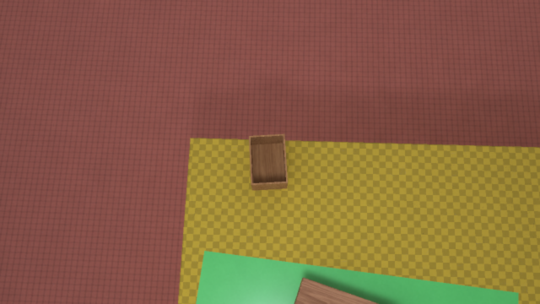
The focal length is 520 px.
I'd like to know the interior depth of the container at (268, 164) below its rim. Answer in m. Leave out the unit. 0.05
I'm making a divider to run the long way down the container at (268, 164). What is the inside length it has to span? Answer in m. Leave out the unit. 0.08
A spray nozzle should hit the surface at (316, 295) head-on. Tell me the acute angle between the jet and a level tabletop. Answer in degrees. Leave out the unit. 90
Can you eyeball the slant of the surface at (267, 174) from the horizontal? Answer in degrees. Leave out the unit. 0
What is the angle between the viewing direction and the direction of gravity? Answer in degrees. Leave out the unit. 15
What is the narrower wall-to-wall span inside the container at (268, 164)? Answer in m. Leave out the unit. 0.05
